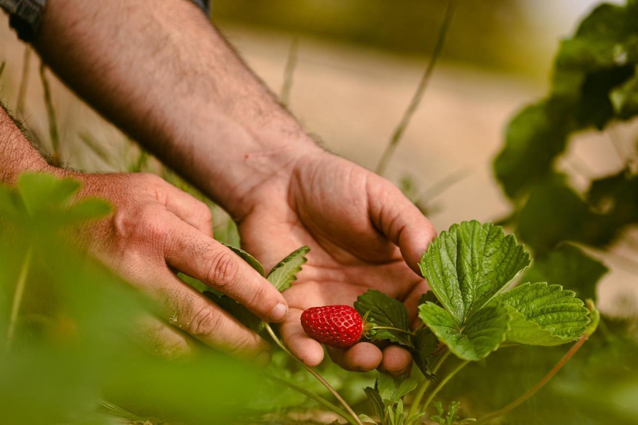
Input: Camera-wise, point x=101, y=23 or the red strawberry at x=333, y=325, which is closer?
[A] point x=101, y=23 [B] the red strawberry at x=333, y=325
Output: [B] the red strawberry at x=333, y=325
Input: Is it point x=165, y=339 or point x=242, y=187 that's farther from the camera?
[A] point x=242, y=187 [B] point x=165, y=339
Output: [A] point x=242, y=187
Input: quick check: the strawberry plant at x=446, y=320 or point x=189, y=81 closer to cam?
[A] point x=189, y=81 [B] the strawberry plant at x=446, y=320
Output: [B] the strawberry plant at x=446, y=320
